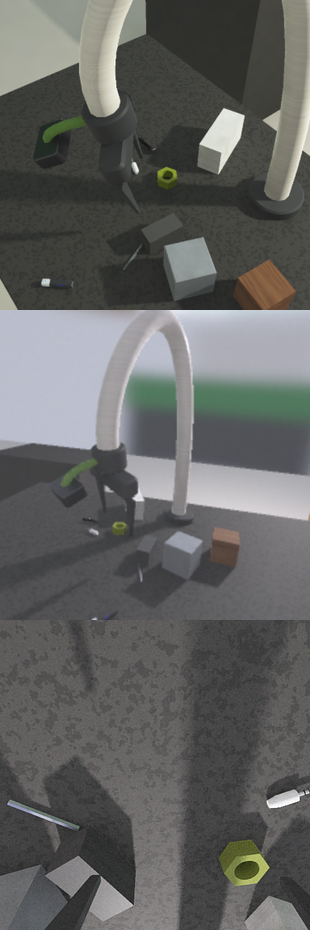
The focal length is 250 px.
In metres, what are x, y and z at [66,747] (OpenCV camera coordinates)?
(-0.056, -0.018, 0.162)

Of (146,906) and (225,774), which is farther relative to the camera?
(146,906)

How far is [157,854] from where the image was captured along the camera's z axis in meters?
0.203

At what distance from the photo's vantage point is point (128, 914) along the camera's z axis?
233mm

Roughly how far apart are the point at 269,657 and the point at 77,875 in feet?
0.596

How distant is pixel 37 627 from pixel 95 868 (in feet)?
0.475

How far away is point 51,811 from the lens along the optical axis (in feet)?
0.598

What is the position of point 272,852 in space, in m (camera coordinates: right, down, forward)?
(0.102, 0.067, 0.206)

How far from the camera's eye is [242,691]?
0.149m

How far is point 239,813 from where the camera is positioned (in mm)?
188

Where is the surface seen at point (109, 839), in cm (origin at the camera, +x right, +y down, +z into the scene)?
(-3.5, 5.0, 19.4)

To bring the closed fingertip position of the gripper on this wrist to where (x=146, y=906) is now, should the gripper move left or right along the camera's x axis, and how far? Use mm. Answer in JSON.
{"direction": "left", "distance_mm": 27}

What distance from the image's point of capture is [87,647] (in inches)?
5.43

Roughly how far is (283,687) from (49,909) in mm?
231

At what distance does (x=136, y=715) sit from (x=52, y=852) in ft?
0.416

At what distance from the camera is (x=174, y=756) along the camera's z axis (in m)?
0.166

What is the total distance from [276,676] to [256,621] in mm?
34

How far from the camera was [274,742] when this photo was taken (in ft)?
0.537

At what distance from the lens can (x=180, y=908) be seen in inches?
9.15

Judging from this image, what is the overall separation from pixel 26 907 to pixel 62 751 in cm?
11.0

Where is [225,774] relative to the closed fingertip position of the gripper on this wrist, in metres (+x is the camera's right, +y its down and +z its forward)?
(0.031, -0.058, 0.039)
